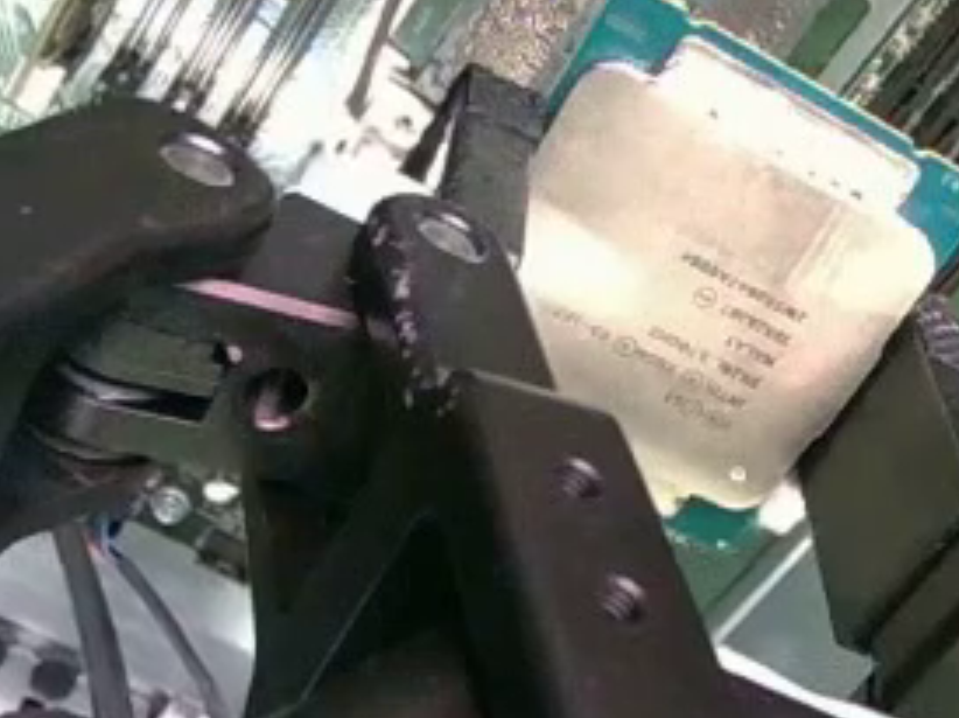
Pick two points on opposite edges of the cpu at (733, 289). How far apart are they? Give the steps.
Real size ≈ 4.2 cm
Endpoints: (533, 168), (868, 371)
Size in the image = √((868 - 533)² + (371 - 168)²) = 392 px
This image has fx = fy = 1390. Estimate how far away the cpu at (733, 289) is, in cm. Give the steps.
Distance from the camera = focal length × real size / size in the image = 1390 × 4.2 / 392 = 14.9 cm
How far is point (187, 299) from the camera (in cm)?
10.3
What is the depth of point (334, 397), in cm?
11.0
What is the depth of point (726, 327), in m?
0.147
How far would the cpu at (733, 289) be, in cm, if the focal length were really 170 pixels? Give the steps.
Distance from the camera = focal length × real size / size in the image = 170 × 4.2 / 392 = 1.8 cm
